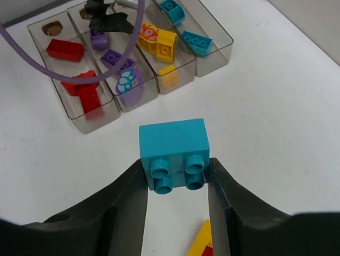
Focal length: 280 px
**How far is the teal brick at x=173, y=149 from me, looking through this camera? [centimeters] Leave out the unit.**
12.6

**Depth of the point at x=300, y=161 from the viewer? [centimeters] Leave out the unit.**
44.5

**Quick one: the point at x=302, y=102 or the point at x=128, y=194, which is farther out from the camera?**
point at x=302, y=102

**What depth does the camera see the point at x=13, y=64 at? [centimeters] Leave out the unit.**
57.0

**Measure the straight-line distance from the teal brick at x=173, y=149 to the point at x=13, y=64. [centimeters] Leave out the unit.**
56.2

